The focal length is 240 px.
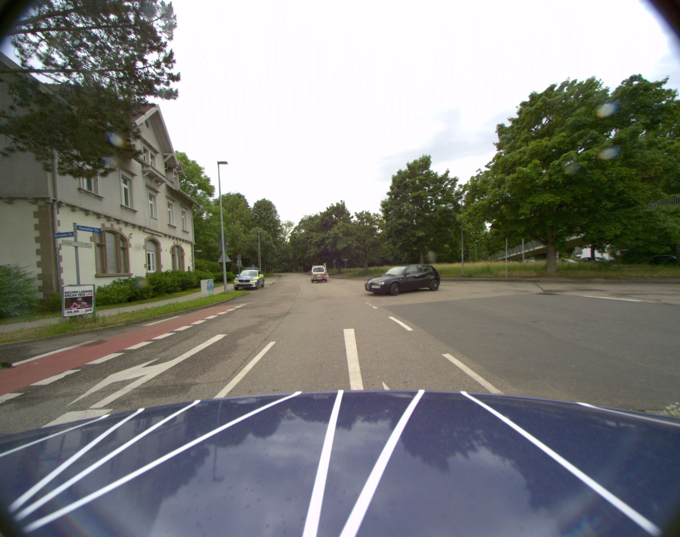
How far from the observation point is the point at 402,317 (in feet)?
24.2

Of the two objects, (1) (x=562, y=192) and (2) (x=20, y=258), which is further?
(1) (x=562, y=192)

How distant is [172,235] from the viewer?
21142 mm

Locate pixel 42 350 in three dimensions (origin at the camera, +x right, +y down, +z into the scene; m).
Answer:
(-7.16, 1.89, 5.73)

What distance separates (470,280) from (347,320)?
54.0ft

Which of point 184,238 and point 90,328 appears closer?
point 90,328

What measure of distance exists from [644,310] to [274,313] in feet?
37.1

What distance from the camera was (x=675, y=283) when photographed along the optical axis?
1304cm

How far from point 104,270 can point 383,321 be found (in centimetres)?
1560

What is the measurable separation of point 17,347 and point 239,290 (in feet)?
45.7

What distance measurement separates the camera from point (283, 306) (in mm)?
10299

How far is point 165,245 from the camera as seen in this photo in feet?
66.0

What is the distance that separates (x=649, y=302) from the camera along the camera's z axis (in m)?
7.72

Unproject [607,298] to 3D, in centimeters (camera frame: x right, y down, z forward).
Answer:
(988, 101, 884)

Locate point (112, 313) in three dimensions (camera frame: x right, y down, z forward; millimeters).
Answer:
(-9510, 1763, 9940)

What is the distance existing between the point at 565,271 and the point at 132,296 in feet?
97.4

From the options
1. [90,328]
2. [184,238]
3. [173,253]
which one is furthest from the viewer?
[184,238]

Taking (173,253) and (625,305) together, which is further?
(173,253)

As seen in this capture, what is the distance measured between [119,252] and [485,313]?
19.2 metres

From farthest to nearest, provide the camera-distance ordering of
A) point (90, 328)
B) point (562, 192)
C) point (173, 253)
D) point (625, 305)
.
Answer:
point (173, 253), point (562, 192), point (625, 305), point (90, 328)

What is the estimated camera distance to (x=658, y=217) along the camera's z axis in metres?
14.3

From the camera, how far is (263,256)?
5163 cm

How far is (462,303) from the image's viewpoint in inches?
357
